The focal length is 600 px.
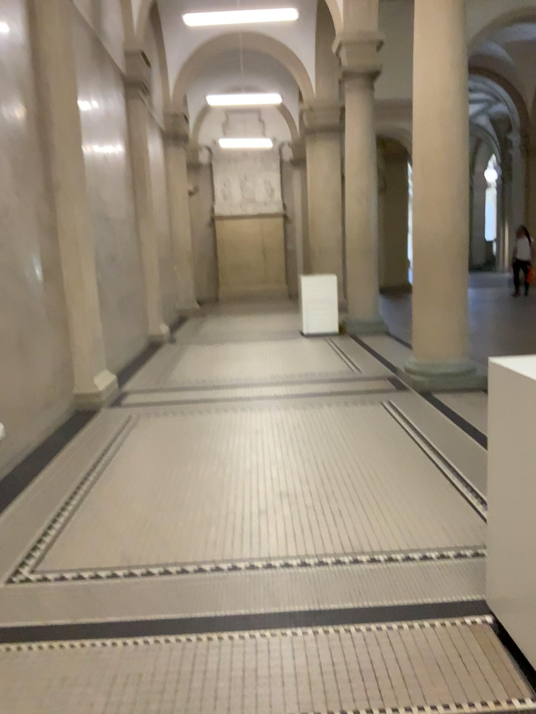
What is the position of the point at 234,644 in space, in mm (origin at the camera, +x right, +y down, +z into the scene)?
(-127, 1062, 2205)

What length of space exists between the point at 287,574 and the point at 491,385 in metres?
1.24

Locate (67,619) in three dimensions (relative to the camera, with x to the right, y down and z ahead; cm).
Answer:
(-81, 107, 242)

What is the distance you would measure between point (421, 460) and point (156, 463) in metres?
1.79

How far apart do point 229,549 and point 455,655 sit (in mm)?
1176

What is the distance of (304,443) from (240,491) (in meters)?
0.94

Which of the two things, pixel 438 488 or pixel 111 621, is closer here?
pixel 111 621

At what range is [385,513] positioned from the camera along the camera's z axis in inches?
126

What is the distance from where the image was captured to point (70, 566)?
283 centimetres

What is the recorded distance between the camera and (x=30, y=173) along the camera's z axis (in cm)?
487

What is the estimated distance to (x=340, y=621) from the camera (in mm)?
2295

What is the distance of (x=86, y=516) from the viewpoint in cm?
335

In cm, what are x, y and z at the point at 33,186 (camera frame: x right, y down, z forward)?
(-194, -138, 494)

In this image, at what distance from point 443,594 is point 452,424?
92.0 inches

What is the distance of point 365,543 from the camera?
2885mm

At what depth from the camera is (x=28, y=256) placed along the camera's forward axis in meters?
4.73

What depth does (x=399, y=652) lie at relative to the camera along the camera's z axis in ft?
6.92

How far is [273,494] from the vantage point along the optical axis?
3.53 m

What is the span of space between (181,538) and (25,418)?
210 centimetres
